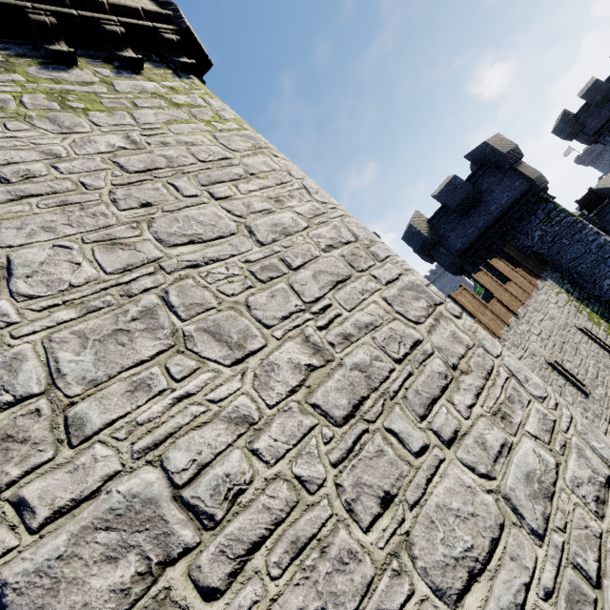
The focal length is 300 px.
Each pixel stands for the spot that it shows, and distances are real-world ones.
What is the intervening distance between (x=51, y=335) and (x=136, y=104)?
402 centimetres

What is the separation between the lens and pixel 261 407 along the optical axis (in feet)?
7.76

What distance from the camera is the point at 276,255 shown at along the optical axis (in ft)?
11.4

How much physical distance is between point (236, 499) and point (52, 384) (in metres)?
1.44

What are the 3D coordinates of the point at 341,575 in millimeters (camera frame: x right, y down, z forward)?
(227, 1670, 1885)

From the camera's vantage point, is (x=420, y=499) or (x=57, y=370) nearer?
(x=57, y=370)

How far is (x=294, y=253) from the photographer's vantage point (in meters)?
3.59

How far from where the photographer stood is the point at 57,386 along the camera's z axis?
204 centimetres

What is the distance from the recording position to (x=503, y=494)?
2537 millimetres

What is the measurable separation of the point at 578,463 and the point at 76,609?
4.05 metres

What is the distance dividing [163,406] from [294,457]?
1.00m

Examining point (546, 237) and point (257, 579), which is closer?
point (257, 579)

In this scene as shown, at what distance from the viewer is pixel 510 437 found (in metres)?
2.91

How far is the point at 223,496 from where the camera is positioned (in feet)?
6.39

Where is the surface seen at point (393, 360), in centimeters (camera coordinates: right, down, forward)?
(88, 56, 305)

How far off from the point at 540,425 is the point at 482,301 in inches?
369

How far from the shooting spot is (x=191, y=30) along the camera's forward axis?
600 centimetres

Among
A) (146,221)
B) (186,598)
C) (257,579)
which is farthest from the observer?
(146,221)

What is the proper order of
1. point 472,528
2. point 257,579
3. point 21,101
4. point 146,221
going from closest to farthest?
point 257,579
point 472,528
point 146,221
point 21,101

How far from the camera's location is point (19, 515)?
1625mm

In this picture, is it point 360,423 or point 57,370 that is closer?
point 57,370

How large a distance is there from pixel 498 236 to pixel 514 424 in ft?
53.2

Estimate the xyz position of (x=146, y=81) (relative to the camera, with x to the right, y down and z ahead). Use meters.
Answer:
(-2.65, -3.73, 5.09)
